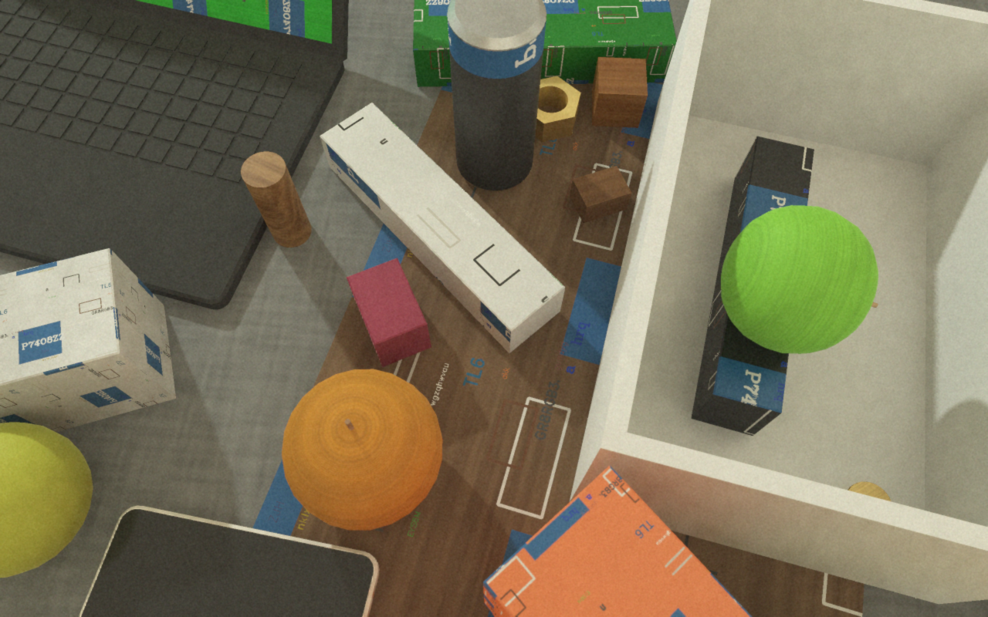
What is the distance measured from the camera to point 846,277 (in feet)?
1.056

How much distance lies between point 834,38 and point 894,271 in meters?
0.152

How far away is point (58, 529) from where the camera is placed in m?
0.346

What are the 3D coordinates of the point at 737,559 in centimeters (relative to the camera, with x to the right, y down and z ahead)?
(13.2, 13.6, 38.2)

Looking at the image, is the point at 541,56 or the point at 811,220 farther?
the point at 541,56

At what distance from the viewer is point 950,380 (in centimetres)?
39.8

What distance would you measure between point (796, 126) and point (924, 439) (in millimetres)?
223

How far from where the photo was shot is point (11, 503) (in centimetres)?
32.9

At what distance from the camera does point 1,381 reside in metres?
0.346

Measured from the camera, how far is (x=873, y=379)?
0.425 meters

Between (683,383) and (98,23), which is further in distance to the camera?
(98,23)

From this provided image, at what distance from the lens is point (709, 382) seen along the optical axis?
38.8 cm

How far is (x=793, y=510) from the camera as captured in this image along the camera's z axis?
29.1cm

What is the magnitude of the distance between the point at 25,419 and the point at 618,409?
1.050 feet

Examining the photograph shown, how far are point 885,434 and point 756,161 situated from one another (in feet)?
0.587

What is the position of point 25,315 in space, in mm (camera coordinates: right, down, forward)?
(-240, 3, 362)

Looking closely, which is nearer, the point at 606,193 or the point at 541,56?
the point at 541,56
